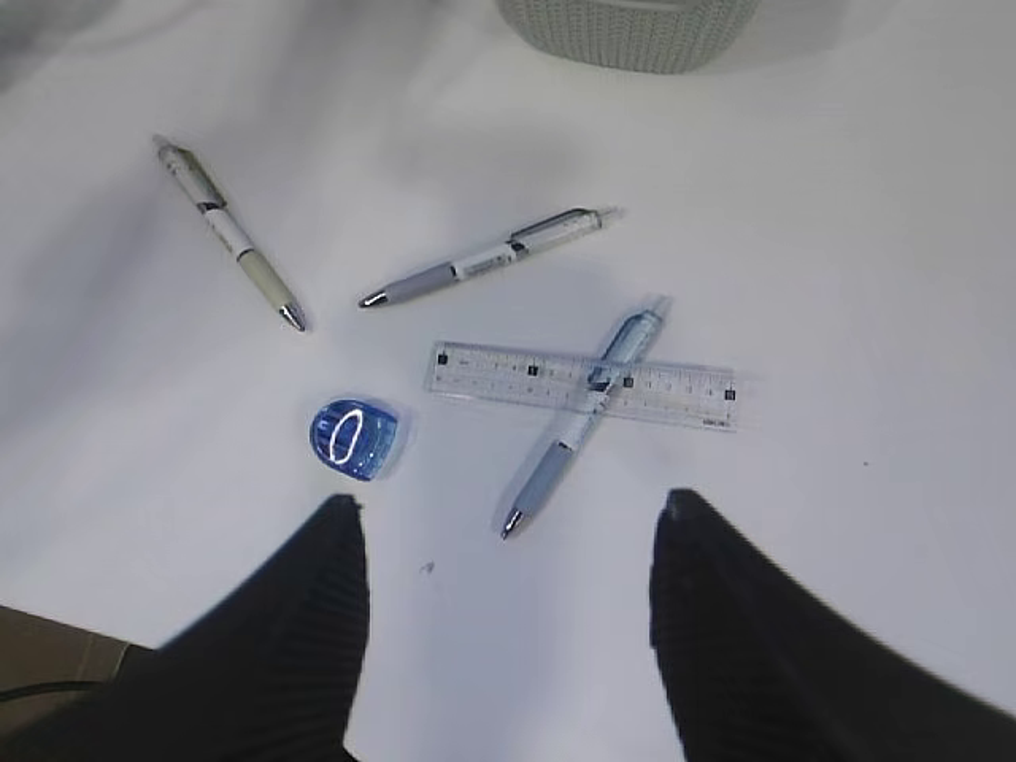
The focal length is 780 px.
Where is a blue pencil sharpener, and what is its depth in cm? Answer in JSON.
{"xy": [351, 429], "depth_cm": 39.2}
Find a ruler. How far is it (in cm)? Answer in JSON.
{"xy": [658, 392], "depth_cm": 39.3}
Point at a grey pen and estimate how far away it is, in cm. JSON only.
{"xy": [178, 159], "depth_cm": 44.5}
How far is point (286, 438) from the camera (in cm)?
41.4
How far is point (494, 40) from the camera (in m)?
0.455
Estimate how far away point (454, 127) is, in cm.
44.5
